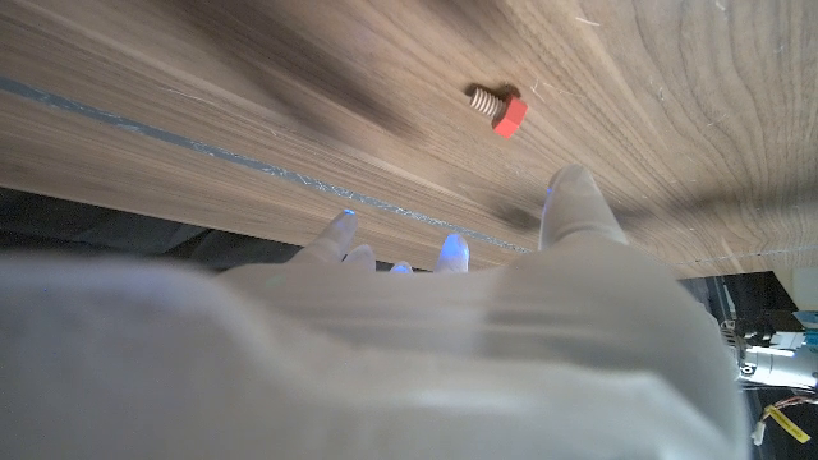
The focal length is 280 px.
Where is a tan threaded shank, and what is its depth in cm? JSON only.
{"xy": [487, 102], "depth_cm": 18.3}
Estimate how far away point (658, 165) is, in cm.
26.2
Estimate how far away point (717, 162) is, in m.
0.256
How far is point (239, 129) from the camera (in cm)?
22.8
